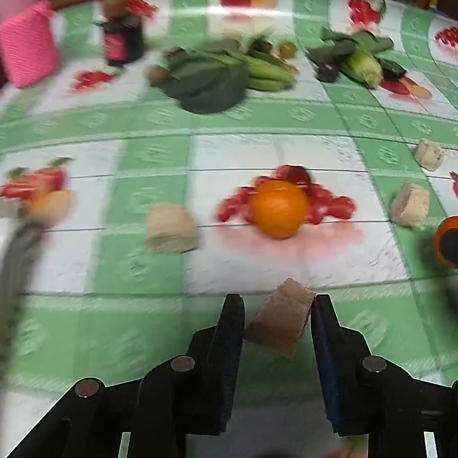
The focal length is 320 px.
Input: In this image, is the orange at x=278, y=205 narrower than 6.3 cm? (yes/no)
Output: yes
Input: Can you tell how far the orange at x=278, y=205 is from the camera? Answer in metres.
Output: around 0.177 m
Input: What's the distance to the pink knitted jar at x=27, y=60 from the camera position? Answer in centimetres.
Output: around 26.7 cm
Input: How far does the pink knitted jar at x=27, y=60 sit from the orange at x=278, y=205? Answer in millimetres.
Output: around 381 mm
